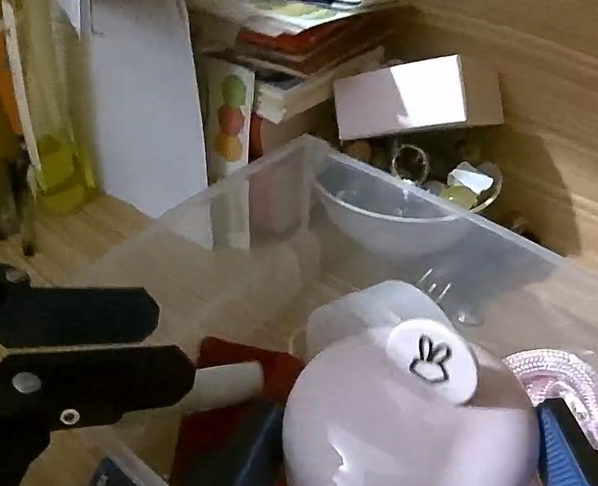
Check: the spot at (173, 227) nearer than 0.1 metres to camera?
No

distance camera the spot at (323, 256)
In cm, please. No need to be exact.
26 centimetres

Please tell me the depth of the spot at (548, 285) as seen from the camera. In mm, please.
173 millimetres

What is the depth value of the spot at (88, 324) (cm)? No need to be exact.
13 centimetres

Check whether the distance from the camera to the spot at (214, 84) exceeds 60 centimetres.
No

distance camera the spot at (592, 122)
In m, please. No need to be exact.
0.22 metres

